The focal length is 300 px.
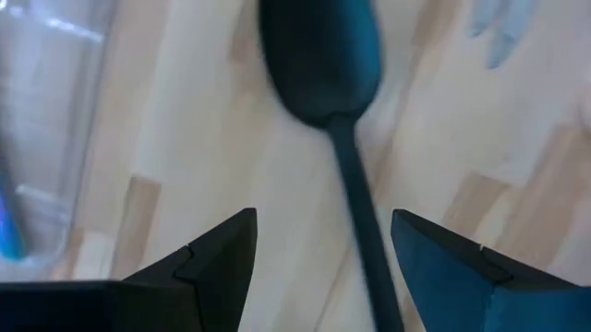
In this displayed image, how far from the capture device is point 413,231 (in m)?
0.089

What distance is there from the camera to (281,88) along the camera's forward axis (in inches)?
7.62

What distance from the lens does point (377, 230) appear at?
21.0cm

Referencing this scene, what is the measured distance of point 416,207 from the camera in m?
0.208

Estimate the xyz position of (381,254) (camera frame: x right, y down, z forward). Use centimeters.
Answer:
(6.0, 6.1, 21.4)

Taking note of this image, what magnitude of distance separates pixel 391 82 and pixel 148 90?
161mm

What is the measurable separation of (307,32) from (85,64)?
0.487 ft

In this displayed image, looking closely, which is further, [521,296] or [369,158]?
[369,158]

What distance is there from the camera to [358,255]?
21.7cm

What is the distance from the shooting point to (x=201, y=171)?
208 mm

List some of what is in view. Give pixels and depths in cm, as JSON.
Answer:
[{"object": "handle", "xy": [359, 212], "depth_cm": 20.8}]

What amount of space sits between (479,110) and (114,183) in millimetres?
255

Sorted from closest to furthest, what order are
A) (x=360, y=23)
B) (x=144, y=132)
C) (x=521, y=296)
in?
(x=521, y=296)
(x=360, y=23)
(x=144, y=132)

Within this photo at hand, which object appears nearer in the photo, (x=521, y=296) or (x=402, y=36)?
(x=521, y=296)

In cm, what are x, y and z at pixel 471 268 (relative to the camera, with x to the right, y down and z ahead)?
(3.8, 2.2, 6.5)

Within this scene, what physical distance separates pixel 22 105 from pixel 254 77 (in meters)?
0.161

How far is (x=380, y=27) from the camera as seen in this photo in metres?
0.187

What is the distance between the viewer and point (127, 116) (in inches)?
7.95
